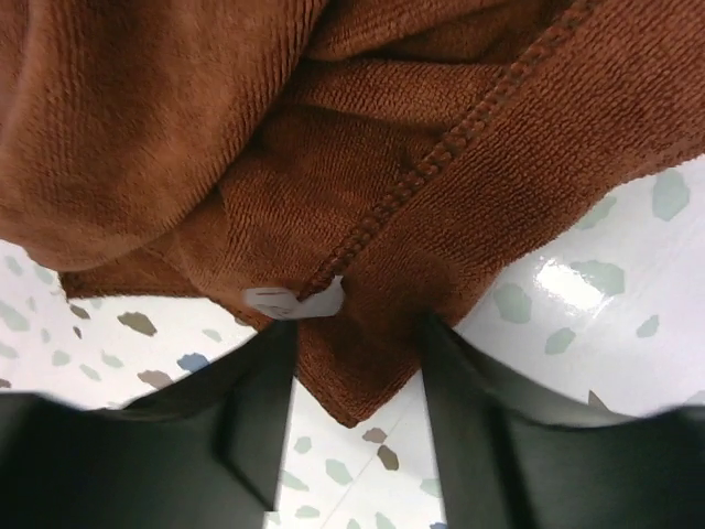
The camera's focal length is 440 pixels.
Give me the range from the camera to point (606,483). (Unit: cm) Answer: 4.6
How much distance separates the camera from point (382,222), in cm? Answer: 10.9
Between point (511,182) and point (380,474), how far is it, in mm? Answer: 145
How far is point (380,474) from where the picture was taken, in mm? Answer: 187
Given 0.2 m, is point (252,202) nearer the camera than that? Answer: Yep.
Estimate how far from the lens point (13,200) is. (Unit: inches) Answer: 4.0
